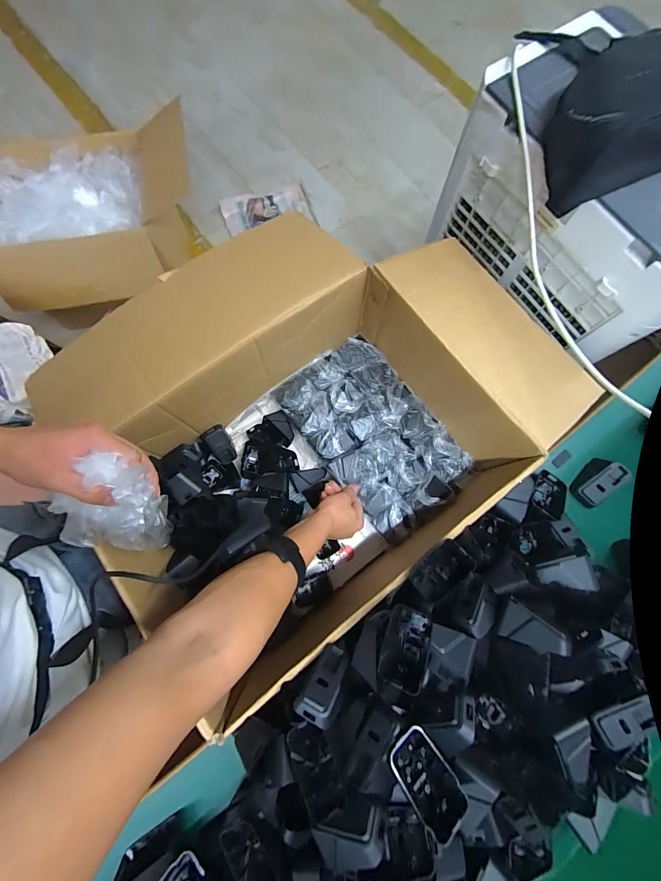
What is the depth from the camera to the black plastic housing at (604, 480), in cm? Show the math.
Opposite edges: (575, 499), (618, 462)
Physical size across the line of sight ≈ 7.9 cm
Apparent size = sqrt((618 - 575)^2 + (499 - 462)^2) = 57 px
Focal length ≈ 340 px
Depth = focal length * physical size / apparent size = 340 * 7.9 / 57 = 47.1 cm
